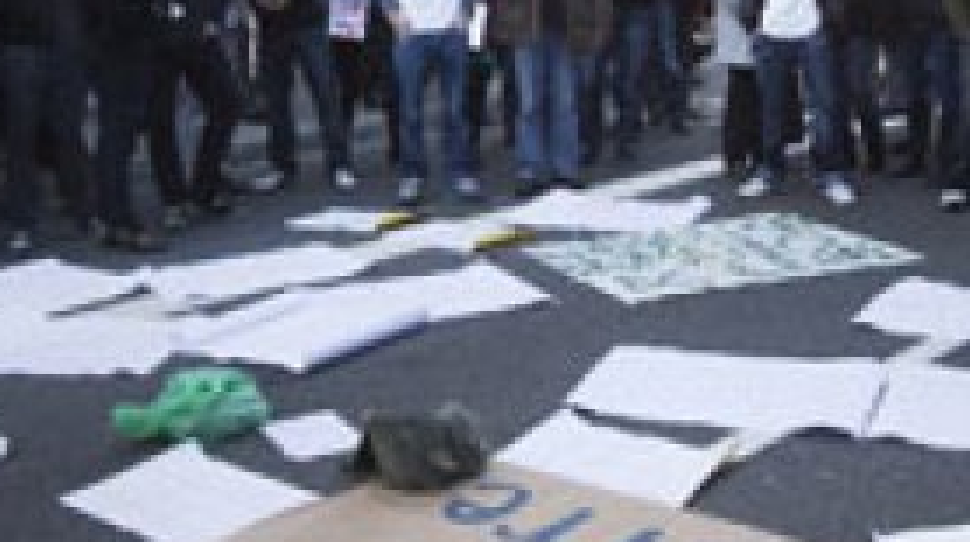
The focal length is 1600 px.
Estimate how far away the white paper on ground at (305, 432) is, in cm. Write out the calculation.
Endpoints: (269, 443), (357, 428)
True span ≈ 27.7 cm
Span in the image = √((357 − 269)² + (443 − 428)²) = 89 px
Distance from the camera = focal length × true span ÷ span in the image = 1600 × 27.7 ÷ 89 = 498.0 cm
